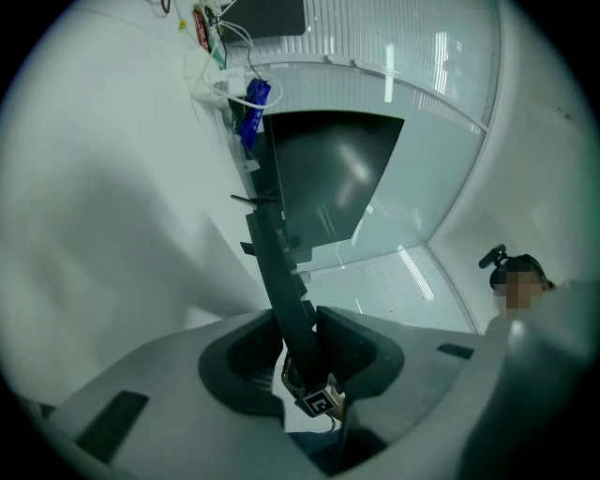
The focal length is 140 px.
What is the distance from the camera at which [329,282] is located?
1103mm

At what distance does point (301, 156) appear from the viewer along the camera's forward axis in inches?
12.46

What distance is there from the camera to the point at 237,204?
35.4cm

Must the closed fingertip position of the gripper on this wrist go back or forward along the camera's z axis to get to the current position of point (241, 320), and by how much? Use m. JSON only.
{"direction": "back", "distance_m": 0.031}

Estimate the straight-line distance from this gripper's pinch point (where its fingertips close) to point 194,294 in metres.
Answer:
0.14

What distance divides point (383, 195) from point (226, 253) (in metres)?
0.83

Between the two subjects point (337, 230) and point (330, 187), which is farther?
point (337, 230)

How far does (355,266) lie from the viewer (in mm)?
1179

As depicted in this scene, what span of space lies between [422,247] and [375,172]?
140.5 cm

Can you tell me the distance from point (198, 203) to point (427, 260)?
177.0 centimetres

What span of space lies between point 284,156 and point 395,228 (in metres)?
1.02

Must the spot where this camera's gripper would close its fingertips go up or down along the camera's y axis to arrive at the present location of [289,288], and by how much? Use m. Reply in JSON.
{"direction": "up", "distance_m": 0.019}

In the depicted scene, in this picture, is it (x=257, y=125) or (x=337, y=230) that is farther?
(x=337, y=230)

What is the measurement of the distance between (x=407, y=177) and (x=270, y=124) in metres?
0.80

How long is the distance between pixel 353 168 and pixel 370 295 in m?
0.99

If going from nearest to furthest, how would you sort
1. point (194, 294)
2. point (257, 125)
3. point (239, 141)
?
1. point (194, 294)
2. point (257, 125)
3. point (239, 141)

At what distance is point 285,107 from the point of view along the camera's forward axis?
379 millimetres

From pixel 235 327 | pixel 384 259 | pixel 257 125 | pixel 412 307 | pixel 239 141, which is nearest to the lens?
pixel 235 327

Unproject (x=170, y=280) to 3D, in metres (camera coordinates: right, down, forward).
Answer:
(-0.126, 0.041, 0.107)

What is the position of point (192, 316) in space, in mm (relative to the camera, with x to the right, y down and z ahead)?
(-119, 87, 124)

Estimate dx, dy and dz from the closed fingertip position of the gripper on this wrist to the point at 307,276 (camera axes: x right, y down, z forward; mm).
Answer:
(33, 151, 653)

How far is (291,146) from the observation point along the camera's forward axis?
0.953ft

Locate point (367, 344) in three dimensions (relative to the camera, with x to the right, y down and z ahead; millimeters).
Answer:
(33, 52, 56)

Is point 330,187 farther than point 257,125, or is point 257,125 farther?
point 330,187

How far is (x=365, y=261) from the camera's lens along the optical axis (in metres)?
1.21

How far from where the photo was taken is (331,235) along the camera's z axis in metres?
0.69

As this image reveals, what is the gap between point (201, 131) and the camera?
18.0cm
